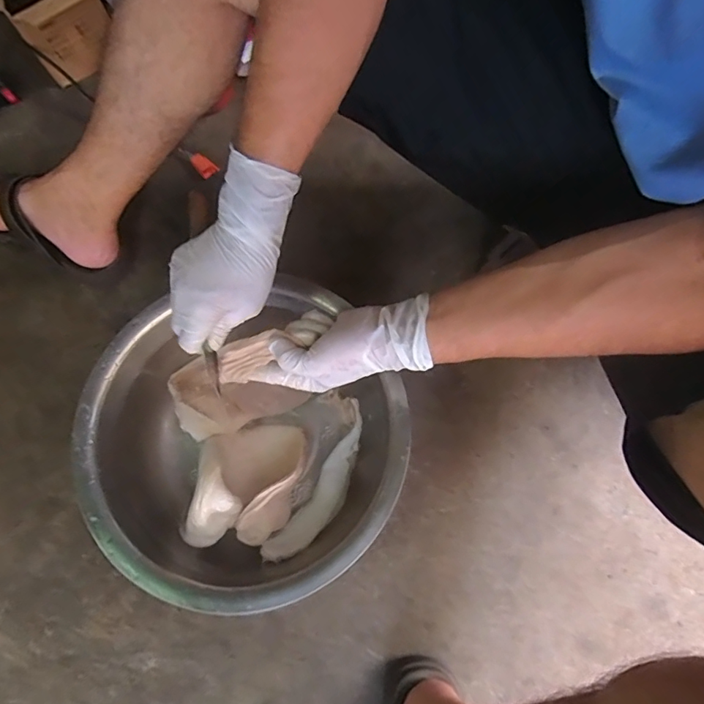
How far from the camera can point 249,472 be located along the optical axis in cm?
52.1

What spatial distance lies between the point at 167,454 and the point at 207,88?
0.40 meters

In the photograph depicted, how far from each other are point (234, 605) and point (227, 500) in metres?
0.10

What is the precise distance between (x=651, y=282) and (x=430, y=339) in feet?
0.50

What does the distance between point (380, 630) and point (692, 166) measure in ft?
1.64

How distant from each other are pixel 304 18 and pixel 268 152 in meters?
0.09

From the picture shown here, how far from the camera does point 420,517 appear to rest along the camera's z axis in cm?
54.5

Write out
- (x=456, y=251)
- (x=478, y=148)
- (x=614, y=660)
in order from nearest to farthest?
1. (x=478, y=148)
2. (x=614, y=660)
3. (x=456, y=251)

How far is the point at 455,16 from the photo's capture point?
0.38 m

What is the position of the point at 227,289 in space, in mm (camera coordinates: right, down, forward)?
(-107, -54, 398)

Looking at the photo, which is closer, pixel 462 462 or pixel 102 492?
pixel 102 492

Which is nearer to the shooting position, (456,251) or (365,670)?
(365,670)

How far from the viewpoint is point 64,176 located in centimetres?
54.3

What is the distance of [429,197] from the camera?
0.67 m

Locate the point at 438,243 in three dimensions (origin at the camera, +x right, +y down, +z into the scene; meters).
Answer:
(0.120, -0.150, 0.642)

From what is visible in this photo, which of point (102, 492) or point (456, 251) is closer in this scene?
point (102, 492)

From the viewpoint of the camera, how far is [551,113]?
1.392 ft

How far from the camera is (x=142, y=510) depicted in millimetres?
483

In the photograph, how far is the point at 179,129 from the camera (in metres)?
0.51

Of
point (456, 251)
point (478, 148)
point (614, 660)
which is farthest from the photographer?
point (456, 251)

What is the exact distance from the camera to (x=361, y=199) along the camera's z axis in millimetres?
685

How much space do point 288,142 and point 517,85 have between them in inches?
8.65

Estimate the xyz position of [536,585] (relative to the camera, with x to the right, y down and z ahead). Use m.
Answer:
(0.205, 0.258, 0.514)
